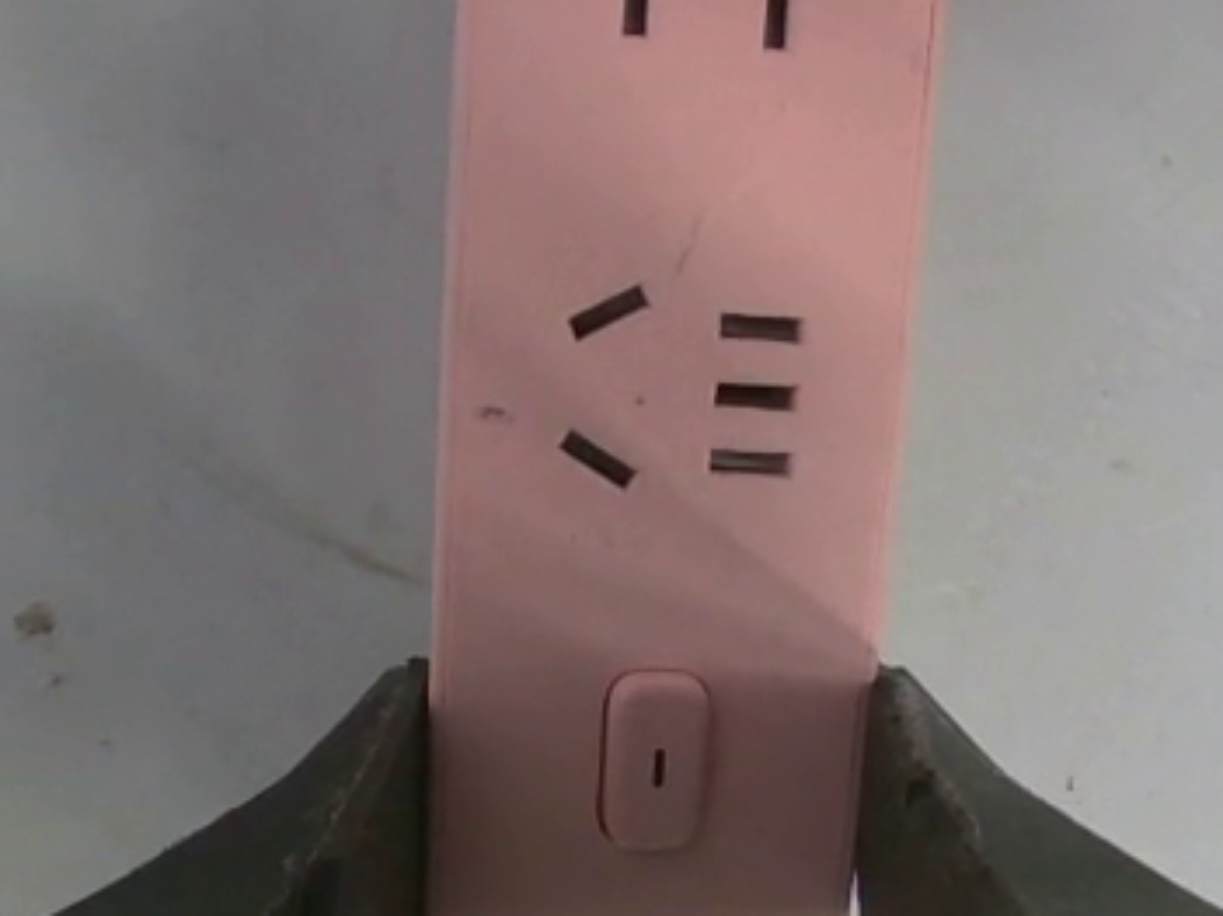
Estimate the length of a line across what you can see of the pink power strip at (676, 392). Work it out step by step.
Physical span ≈ 4.4 cm
Edges: (444, 383), (903, 402)
Apparent span = √((903 - 444)² + (402 - 383)²) = 459 px
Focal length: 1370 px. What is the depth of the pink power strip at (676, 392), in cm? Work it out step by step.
Distance from the camera = focal length · physical span / apparent span = 1370 · 4.4 / 459 = 13.1 cm
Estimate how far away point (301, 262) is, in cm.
14.5
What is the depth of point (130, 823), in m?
0.153
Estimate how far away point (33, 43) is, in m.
0.136
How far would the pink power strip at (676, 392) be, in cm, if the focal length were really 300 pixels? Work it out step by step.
Distance from the camera = focal length · physical span / apparent span = 300 · 4.4 / 459 = 2.9 cm
